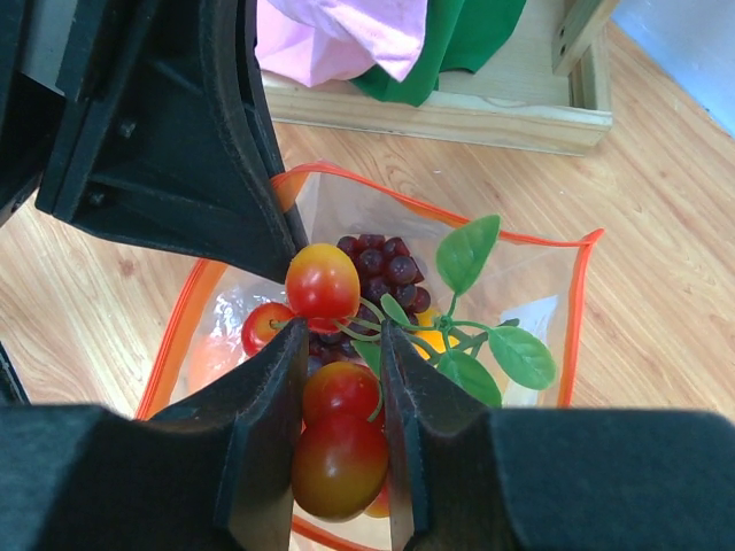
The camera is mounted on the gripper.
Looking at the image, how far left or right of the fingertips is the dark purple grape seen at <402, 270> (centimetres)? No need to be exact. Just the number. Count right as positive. 3
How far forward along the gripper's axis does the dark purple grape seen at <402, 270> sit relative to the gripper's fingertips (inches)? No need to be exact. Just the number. 4
